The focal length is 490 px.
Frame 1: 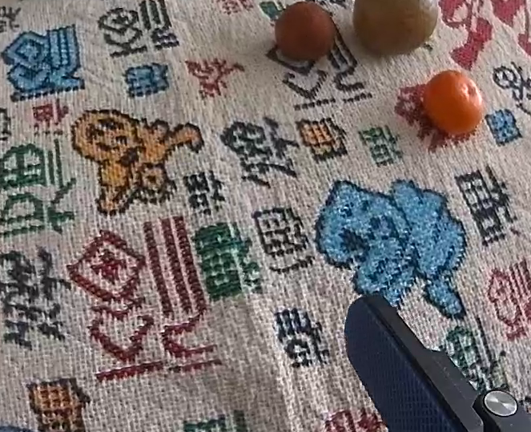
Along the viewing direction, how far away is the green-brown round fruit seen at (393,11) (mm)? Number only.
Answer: 243
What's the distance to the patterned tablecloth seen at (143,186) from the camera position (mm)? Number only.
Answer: 219
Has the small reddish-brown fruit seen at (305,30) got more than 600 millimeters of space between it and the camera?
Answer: No.
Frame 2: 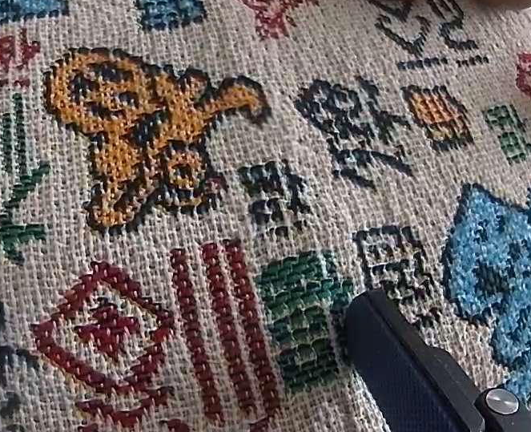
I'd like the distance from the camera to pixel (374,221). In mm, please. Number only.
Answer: 134
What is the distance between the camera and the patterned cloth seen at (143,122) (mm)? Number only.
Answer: 130
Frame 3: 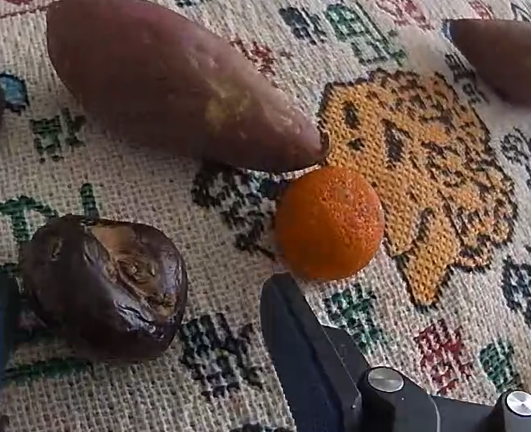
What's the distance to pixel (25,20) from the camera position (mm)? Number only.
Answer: 163
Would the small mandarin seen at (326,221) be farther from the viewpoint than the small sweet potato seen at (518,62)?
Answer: No.
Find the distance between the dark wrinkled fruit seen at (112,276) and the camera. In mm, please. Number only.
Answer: 105
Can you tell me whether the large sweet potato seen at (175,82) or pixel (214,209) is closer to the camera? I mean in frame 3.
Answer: large sweet potato seen at (175,82)
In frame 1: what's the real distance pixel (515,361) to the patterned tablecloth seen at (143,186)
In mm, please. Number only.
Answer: 197
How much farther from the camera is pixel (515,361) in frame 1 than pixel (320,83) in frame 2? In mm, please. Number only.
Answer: 62
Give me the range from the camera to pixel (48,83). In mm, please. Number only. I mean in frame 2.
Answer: 127
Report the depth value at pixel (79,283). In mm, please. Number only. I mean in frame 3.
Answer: 101
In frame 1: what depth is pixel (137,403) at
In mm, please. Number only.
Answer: 181
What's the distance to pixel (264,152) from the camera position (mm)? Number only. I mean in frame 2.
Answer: 133
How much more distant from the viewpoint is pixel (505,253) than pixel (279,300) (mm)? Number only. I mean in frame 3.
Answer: 74
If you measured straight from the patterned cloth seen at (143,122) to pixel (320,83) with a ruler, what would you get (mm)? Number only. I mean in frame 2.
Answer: 55
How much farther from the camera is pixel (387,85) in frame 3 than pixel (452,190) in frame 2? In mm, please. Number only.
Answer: 57
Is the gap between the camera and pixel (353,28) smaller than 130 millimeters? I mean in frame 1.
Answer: No.
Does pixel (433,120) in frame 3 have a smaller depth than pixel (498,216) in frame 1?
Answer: Yes.
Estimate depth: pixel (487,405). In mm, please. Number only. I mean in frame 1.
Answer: 80
